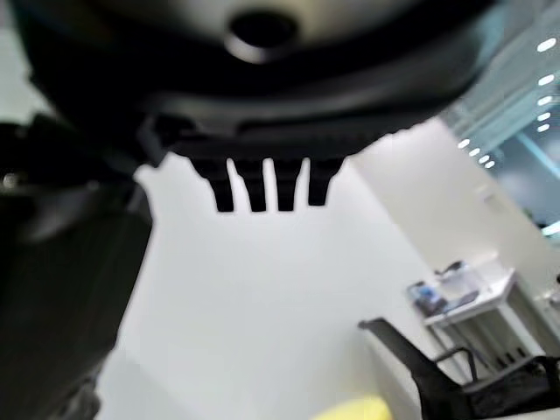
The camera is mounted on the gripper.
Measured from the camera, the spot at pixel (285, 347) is 76 centimeters away.
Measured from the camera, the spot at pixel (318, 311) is 90 centimeters away.
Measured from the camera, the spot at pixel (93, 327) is 6 centimeters away.
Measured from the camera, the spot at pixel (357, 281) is 109 centimeters away.
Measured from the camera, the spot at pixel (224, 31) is 4 centimeters away.
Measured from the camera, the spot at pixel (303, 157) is 8 centimeters away.
